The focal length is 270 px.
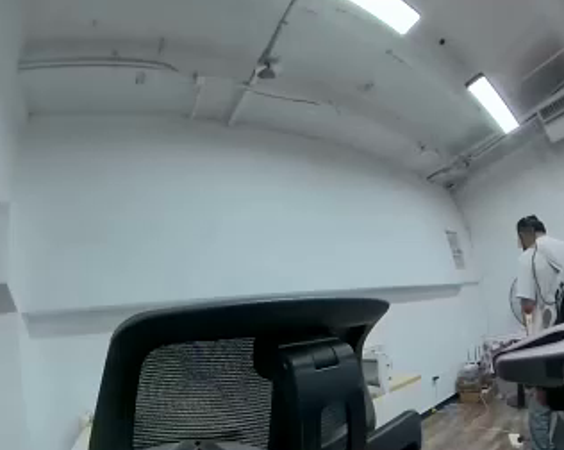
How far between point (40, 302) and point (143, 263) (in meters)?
0.717

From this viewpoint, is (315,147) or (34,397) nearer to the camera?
(34,397)

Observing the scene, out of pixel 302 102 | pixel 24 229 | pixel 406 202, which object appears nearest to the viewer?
pixel 24 229

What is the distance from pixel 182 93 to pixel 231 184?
87.9 centimetres

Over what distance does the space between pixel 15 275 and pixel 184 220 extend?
121.4 centimetres

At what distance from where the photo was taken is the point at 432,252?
11.775 ft

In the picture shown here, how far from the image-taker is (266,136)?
9.124ft

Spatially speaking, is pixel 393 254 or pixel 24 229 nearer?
pixel 24 229

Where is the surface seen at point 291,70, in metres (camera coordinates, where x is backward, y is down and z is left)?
(-2.307, -1.294, -0.133)

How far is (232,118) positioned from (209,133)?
0.256 metres

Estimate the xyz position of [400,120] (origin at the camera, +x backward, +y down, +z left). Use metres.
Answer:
(-3.192, -1.202, -1.359)

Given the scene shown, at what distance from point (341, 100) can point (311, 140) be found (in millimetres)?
548

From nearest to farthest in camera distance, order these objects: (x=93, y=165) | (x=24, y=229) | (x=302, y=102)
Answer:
(x=24, y=229) < (x=93, y=165) < (x=302, y=102)

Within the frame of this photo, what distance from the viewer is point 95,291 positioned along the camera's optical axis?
4.388 ft

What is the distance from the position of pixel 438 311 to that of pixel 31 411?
14.136 ft

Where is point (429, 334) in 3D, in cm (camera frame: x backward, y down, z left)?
(-309.8, 119.9, -185.1)

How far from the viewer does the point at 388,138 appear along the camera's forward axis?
11.250ft

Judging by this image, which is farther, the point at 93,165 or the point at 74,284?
the point at 93,165

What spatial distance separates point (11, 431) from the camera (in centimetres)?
67.2

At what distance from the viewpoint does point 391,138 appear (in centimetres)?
344.5

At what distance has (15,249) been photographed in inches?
45.01

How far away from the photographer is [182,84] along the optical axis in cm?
210.0

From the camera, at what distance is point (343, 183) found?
3.082 meters
